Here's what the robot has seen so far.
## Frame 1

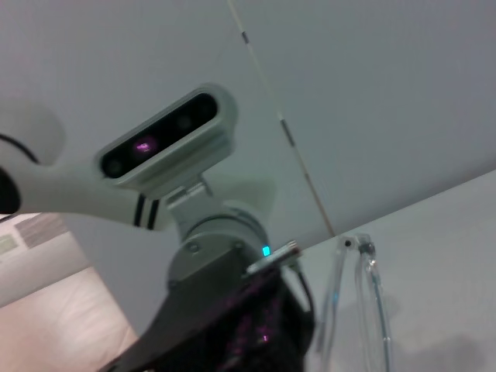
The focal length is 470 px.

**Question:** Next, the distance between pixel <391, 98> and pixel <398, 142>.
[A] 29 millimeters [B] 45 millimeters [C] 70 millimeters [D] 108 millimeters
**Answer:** [C] 70 millimeters

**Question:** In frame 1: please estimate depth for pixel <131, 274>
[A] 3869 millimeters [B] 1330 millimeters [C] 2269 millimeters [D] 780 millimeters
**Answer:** [D] 780 millimeters

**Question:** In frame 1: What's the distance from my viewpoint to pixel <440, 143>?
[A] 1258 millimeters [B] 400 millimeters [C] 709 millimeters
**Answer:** [C] 709 millimeters

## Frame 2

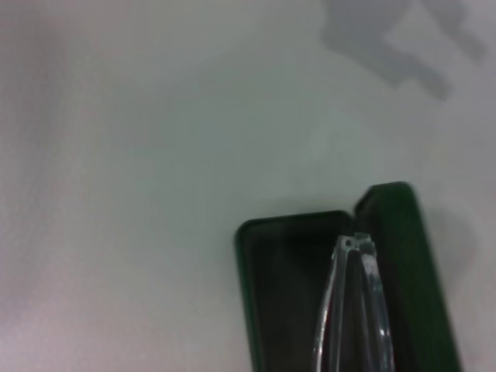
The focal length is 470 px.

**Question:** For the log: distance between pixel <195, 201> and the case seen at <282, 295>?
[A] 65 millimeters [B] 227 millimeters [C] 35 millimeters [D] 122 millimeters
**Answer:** [A] 65 millimeters

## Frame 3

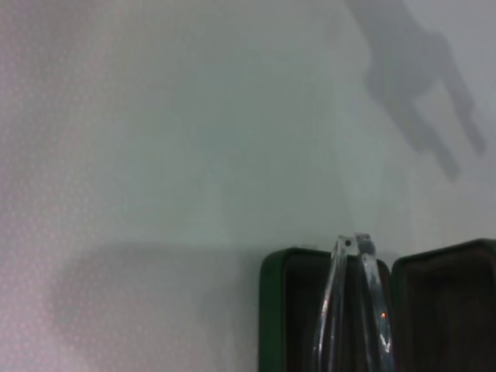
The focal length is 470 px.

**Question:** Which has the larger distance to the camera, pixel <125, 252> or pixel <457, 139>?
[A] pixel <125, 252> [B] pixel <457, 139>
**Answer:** [B] pixel <457, 139>

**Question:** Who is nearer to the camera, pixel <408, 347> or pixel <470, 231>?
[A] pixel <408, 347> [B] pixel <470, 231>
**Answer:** [A] pixel <408, 347>

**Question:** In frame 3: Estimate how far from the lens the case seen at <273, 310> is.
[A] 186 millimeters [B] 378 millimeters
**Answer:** [A] 186 millimeters

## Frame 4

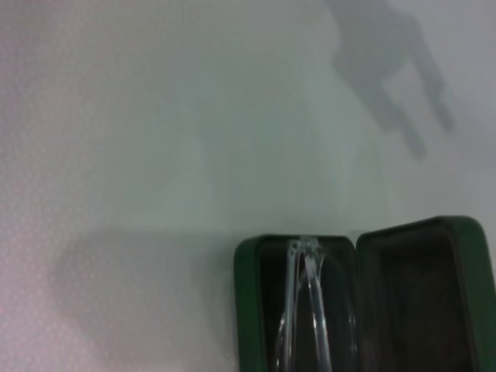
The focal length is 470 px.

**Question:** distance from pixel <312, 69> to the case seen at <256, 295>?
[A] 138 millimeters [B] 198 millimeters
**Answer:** [A] 138 millimeters

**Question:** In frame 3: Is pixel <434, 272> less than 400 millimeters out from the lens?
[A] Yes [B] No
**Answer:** [A] Yes

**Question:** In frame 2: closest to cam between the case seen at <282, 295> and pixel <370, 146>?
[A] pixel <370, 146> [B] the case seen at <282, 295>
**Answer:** [B] the case seen at <282, 295>

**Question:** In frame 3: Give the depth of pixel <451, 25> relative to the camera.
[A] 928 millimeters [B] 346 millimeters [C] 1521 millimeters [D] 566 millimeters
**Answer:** [B] 346 millimeters

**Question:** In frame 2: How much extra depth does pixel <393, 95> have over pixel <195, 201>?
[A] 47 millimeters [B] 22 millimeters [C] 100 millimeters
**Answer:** [A] 47 millimeters

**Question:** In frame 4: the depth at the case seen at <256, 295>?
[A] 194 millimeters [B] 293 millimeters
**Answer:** [A] 194 millimeters

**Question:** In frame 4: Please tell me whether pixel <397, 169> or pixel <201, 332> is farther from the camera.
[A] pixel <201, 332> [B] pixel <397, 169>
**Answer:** [B] pixel <397, 169>

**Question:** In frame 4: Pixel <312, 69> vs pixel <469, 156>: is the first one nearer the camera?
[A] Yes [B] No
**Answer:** [A] Yes

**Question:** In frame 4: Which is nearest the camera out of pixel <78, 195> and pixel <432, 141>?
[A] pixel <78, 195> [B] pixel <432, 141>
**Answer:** [A] pixel <78, 195>

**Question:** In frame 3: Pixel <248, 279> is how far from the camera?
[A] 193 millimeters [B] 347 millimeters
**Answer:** [A] 193 millimeters

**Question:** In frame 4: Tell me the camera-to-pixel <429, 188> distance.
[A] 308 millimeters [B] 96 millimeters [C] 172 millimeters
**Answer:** [A] 308 millimeters

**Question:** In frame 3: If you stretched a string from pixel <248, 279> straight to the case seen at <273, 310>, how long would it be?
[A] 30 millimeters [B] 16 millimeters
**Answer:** [B] 16 millimeters

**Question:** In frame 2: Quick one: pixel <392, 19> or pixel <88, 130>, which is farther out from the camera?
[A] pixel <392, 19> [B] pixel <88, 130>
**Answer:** [A] pixel <392, 19>

